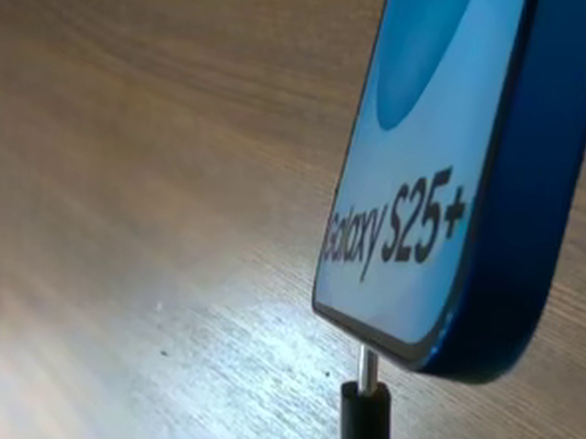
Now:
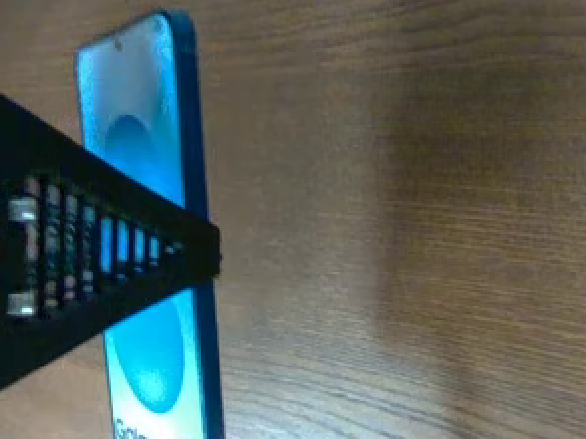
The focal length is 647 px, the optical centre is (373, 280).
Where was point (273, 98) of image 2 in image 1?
out of view
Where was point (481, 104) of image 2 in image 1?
out of view
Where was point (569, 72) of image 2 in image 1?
out of view
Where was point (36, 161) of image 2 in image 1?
moved
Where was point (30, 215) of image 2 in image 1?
out of view
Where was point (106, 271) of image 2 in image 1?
out of view
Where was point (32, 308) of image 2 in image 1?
out of view
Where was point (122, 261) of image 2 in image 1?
out of view
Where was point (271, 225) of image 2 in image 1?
out of view
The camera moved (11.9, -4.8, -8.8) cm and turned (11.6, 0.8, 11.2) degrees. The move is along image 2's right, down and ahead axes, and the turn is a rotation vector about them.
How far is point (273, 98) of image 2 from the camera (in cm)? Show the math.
Same point in image 1: out of view, so can't triangulate
Depth ~ 30.8 cm
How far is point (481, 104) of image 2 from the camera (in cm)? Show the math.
Same point in image 1: out of view, so can't triangulate
Depth ~ 24.1 cm
